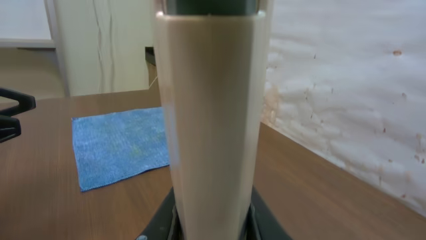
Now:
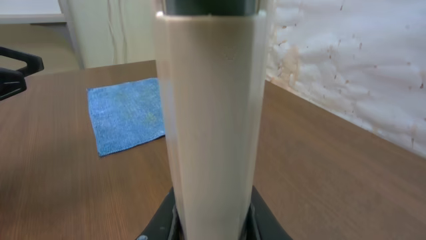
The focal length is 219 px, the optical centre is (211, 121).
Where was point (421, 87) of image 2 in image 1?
[384, 131]
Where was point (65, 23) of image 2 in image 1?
[54, 49]
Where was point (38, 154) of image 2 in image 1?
[14, 188]
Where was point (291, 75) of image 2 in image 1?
[272, 111]
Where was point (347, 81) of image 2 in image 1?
[321, 121]
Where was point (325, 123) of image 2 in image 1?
[303, 160]
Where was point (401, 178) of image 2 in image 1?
[372, 216]
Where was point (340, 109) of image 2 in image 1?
[316, 146]
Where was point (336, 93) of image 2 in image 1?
[312, 131]
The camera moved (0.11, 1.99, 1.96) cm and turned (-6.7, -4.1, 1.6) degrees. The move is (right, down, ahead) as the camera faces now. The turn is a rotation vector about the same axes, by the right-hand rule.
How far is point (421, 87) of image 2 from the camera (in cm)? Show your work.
In image 1: (384, 131)
Lens distortion: small
Without the rotation = (384, 131) rotated by (6.7, 4.1, -1.6) degrees = (411, 100)
Shift in y = 100 - 87 = 13 px
Pixels from centre = 100 - 121 = -21 px
Depth = (focal length * move down - pixels from centre * move ahead) / shift = (219 * 1.99 - (-21) * 1.96) / 13 = (435.81 - (-41.16)) / 13 = 476.97 / 13 = 36.7 cm
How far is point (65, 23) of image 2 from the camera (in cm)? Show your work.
In image 1: (54, 49)
Lens distortion: small
Without the rotation = (54, 49) rotated by (6.7, 4.1, -1.6) degrees = (68, 28)
Shift in y = 28 - 23 = 5 px, too small to triangulate
Estimated depth ~ 116.2 cm
